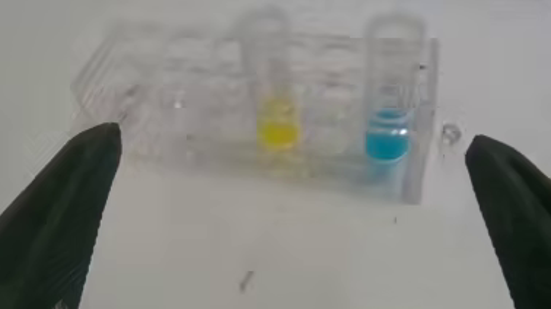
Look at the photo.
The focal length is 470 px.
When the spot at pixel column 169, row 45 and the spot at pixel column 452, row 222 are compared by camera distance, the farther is the spot at pixel column 169, row 45.
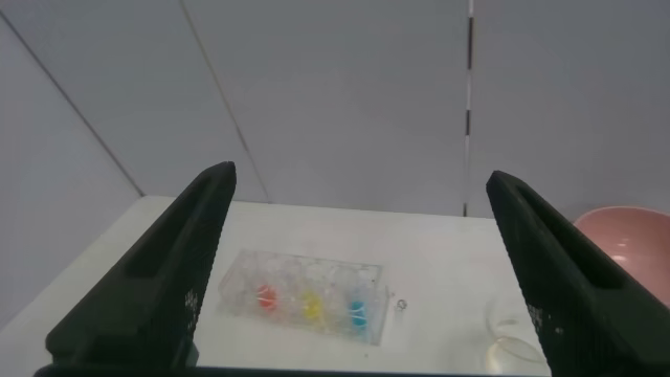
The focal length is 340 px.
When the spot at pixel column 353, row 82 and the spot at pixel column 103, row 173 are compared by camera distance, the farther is the spot at pixel column 103, row 173.
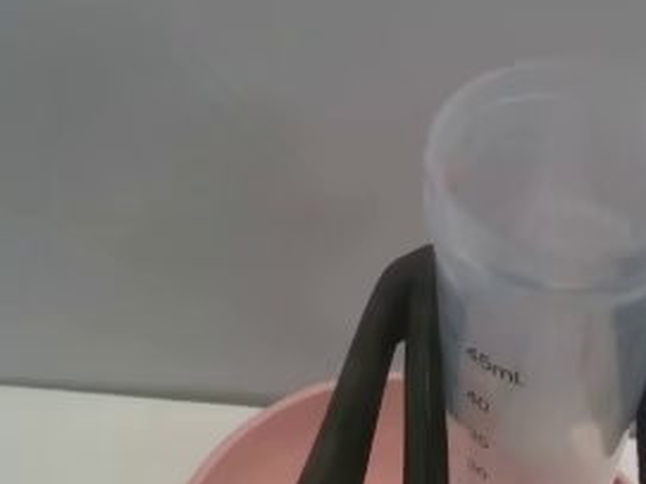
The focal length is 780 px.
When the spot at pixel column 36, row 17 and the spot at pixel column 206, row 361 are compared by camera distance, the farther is the spot at pixel column 206, row 361.
